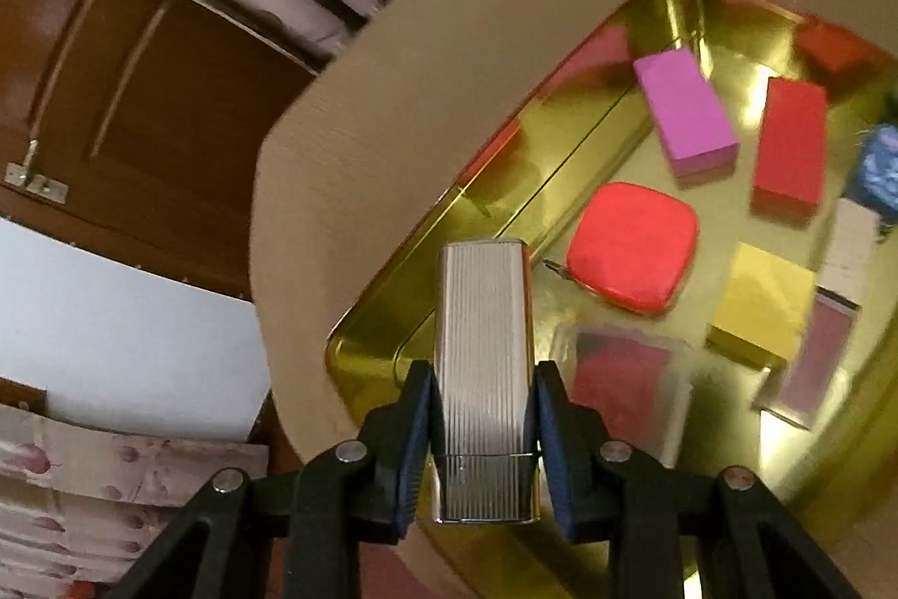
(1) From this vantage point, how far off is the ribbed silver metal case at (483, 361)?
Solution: 10.7 cm
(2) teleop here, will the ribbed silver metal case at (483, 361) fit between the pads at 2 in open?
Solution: Yes
